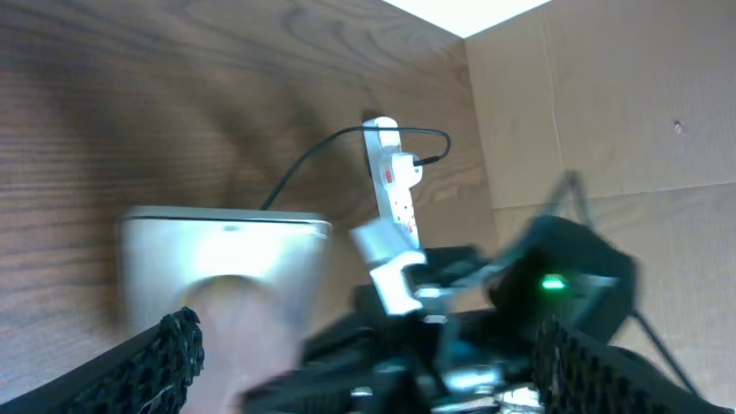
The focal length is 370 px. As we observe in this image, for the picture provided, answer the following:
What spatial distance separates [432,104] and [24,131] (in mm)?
604

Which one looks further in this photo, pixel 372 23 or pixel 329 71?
pixel 372 23

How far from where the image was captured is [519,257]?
0.727 feet

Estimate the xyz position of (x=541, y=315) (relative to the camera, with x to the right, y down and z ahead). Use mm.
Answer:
(99, 63, 217)

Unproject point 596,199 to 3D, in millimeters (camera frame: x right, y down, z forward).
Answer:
(461, -17, 759)

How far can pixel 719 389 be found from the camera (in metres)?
0.682

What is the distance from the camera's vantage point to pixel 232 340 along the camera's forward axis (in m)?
0.183

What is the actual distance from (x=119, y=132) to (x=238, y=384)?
0.226 m

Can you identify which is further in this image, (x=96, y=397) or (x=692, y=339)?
(x=692, y=339)

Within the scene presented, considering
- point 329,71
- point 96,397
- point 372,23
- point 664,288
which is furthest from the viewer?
point 664,288

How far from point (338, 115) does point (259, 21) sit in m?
0.146

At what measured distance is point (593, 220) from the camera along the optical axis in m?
0.769

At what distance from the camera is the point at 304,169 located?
0.446m

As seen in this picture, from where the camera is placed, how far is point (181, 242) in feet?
0.505

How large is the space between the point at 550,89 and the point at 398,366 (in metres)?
0.760

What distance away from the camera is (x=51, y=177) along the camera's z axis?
261 mm

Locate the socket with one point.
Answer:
(391, 189)

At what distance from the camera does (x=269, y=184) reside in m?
0.405

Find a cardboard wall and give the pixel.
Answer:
[598,104]
